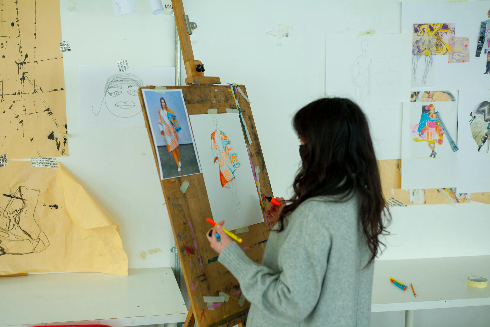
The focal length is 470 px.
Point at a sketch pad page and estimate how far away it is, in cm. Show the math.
Position in the image: (226, 169)
Opposite edges: (211, 115), (243, 225)
Span in the image = √((243 − 211)² + (225 − 115)²) = 115 px
Physical span ≈ 40.0 cm
Depth = focal length × physical span / span in the image = 470 × 40.0 / 115 = 163.5 cm
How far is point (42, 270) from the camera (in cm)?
195.8
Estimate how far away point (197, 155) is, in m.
1.569
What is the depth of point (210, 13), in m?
2.040
